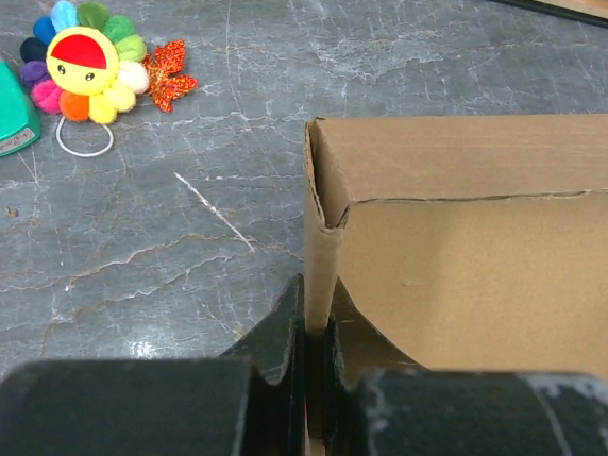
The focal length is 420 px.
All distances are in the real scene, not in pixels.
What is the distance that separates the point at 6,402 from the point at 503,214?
16.7 centimetres

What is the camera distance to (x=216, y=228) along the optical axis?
24.9 centimetres

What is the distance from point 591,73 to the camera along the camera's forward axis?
1.082 feet

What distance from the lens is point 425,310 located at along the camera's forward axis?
178 millimetres

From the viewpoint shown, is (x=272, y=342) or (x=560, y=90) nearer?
(x=272, y=342)

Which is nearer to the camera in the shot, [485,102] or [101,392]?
[101,392]

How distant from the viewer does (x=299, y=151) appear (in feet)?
0.891

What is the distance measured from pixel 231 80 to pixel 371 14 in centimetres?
12.2

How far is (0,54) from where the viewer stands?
24.0cm

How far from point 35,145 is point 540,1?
38.3 cm

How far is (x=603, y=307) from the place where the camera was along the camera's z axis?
192 millimetres

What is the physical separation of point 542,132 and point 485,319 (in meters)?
0.094

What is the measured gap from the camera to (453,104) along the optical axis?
0.983 feet

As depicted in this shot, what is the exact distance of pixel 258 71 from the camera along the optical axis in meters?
0.283

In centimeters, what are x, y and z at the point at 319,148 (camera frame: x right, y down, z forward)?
(0.4, -2.2, 11.7)

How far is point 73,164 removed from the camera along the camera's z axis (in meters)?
0.247

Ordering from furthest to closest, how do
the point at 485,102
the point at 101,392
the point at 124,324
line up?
1. the point at 485,102
2. the point at 124,324
3. the point at 101,392

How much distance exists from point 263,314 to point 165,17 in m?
0.207

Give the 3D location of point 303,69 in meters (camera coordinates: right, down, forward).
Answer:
(0.000, -0.109, 0.288)

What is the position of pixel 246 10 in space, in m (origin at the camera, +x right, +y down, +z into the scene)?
(-0.040, -0.153, 0.295)

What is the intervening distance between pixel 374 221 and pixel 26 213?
0.647 ft

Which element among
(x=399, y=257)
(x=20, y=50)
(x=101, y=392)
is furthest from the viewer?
(x=20, y=50)

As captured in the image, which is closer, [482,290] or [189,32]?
[482,290]
